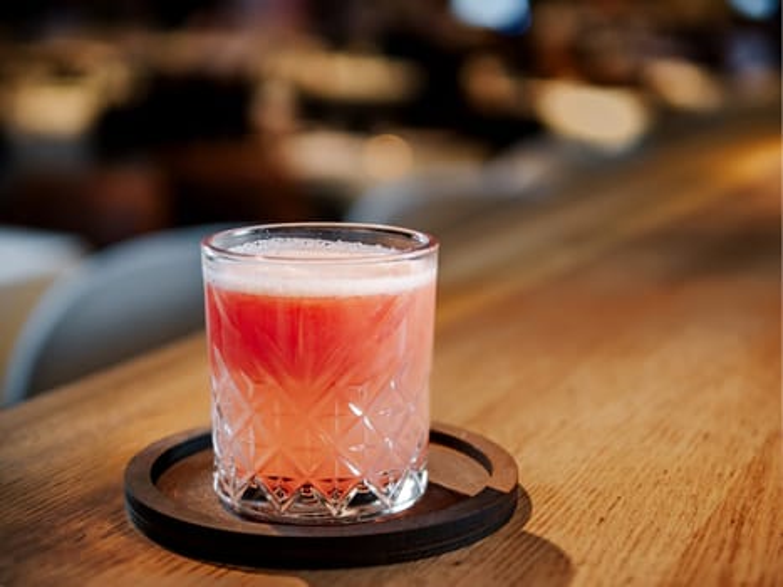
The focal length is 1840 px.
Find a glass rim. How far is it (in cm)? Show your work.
Position in the image: (391, 230)
Edges: (202, 244), (438, 244)
Span in the image = 438 − 202 = 236 px
Real span ≈ 8.6 cm
Depth = focal length × real span / span in the image = 1840 × 8.6 / 236 = 67.1 cm
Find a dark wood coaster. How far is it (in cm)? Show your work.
Position in the image: (284, 545)
Edges: (129, 512), (528, 502)
Span in the image = √((528 − 129)² + (512 − 502)²) = 399 px
Real span ≈ 13.8 cm
Depth = focal length × real span / span in the image = 1840 × 13.8 / 399 = 63.6 cm
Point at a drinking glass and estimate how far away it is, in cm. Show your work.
Position in the image: (319, 368)
Edges: (319, 522), (322, 223)
Span in the image = √((322 − 319)² + (522 − 223)²) = 299 px
Real span ≈ 10.5 cm
Depth = focal length × real span / span in the image = 1840 × 10.5 / 299 = 64.6 cm
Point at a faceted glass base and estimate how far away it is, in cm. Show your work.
Position in the image: (319, 502)
Edges: (223, 503), (423, 493)
Span in the image = √((423 − 223)² + (503 − 493)²) = 200 px
Real span ≈ 7.0 cm
Depth = focal length × real span / span in the image = 1840 × 7.0 / 200 = 64.4 cm
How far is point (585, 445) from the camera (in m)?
0.737
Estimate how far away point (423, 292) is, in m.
0.663
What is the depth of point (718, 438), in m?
0.747
